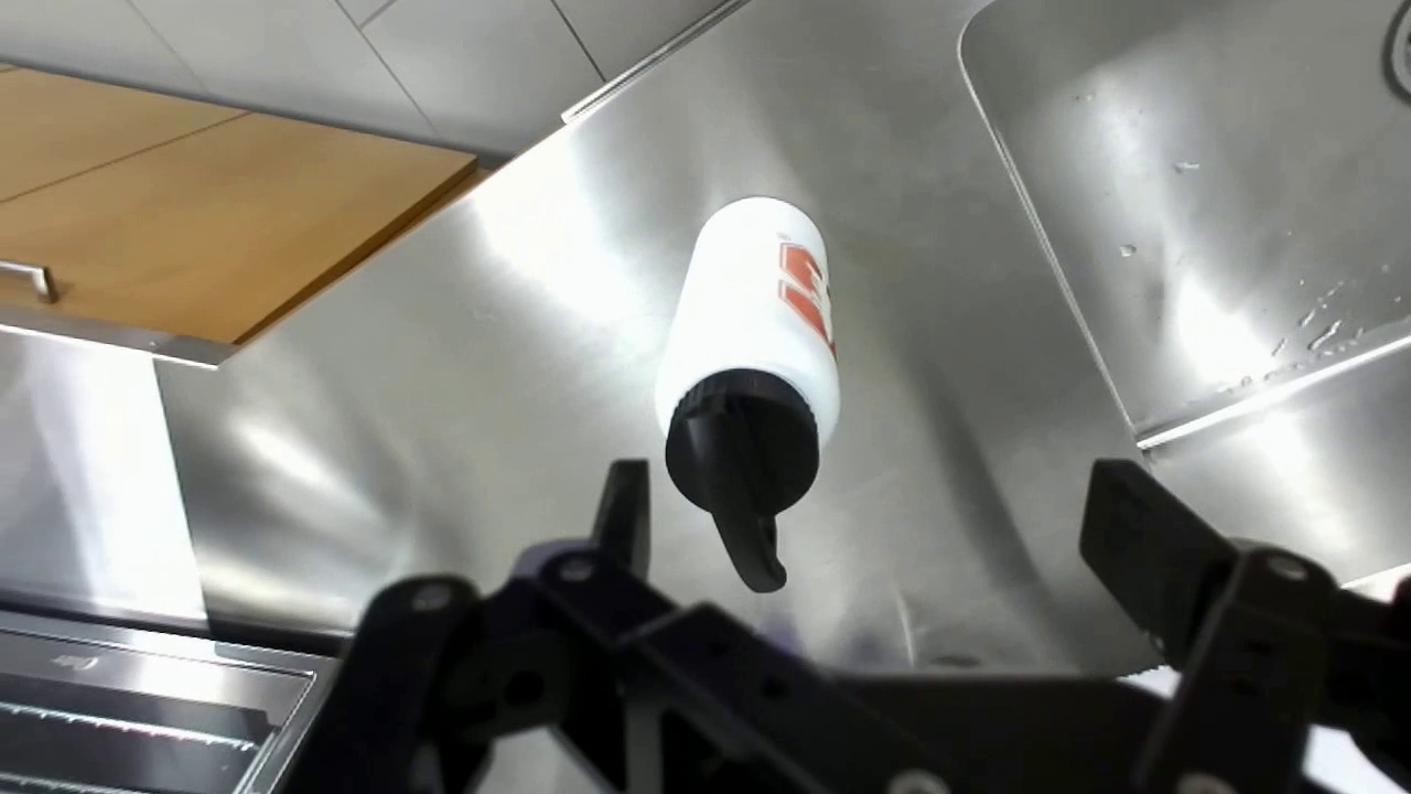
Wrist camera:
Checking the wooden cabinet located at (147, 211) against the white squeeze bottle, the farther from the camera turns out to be the wooden cabinet.
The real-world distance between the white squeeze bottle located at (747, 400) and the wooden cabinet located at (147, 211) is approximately 929 millimeters.
